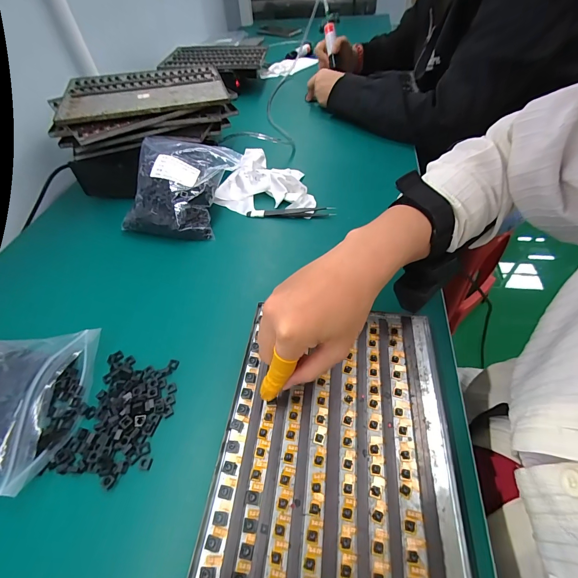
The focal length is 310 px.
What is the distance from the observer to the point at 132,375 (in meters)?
0.304

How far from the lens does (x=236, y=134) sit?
56.0cm

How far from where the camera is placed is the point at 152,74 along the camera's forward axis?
1.865 ft

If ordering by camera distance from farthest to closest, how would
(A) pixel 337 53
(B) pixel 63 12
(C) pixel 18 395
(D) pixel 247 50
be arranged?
(D) pixel 247 50 > (A) pixel 337 53 > (B) pixel 63 12 > (C) pixel 18 395

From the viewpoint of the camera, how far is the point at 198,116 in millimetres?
485

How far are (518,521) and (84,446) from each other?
35.2 centimetres

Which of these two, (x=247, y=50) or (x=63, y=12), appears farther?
(x=247, y=50)

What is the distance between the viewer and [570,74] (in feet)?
1.910

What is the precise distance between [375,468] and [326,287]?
0.482 feet

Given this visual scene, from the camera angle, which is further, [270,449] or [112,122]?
[112,122]

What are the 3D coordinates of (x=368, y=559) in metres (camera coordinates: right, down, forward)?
(0.054, 0.181, 0.211)

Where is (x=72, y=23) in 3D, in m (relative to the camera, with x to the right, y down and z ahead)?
(-0.392, -0.482, 0.569)

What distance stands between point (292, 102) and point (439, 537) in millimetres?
800

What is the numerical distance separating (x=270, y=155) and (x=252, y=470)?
514 millimetres

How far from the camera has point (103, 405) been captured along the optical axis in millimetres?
287

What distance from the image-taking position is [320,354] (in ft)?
0.792

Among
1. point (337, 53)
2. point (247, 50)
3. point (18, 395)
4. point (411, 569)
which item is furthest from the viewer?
point (247, 50)

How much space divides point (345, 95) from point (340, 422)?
0.600 meters

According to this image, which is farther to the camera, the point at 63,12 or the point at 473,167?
the point at 63,12

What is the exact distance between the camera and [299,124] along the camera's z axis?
2.185 feet

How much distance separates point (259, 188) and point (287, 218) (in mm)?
75

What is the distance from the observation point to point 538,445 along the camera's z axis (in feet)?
0.581

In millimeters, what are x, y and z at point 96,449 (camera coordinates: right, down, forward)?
(-160, 134, 261)
